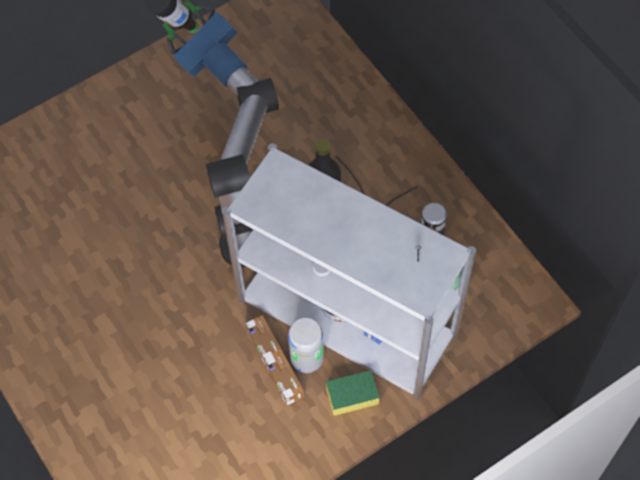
Q1. I want to know how far point (318, 224) is from the camera. Answer in metres. Answer in a sentence.
A1. The depth of point (318, 224) is 2.40 m.

Q2. Tell me the distance from the viewpoint to point (275, 196). Answer in metres. Answer in a sentence.
A2. The scene depth at point (275, 196) is 2.43 m.

Q3. Check: the jar near (306, 345) nearer than 1 m to camera?
A3. no

Q4. What is the direct line distance between the sponge near (352, 392) and the bottle near (173, 13)? Answer in metres. Answer in a sentence.
A4. The segment joining the sponge near (352, 392) and the bottle near (173, 13) has a length of 0.90 m.

Q5. depth from camera for point (352, 341)
Answer in metres. Answer in a sentence.
A5. From the viewpoint of this photo, point (352, 341) is 2.72 m away.

Q6. Compute the depth of point (265, 124) in camera coordinates. Answer in metres. Answer in a sentence.
A6. The estimated depth of point (265, 124) from the camera is 2.99 m.

Q7. Tell me how far into the scene the bottle near (173, 13) sits, measured from the camera. Answer in metres. Answer in a sentence.
A7. From the look of it, the bottle near (173, 13) is 2.73 m from the camera.

Q8. Distance of point (57, 228) from camera < 5.6 m?
A8. yes

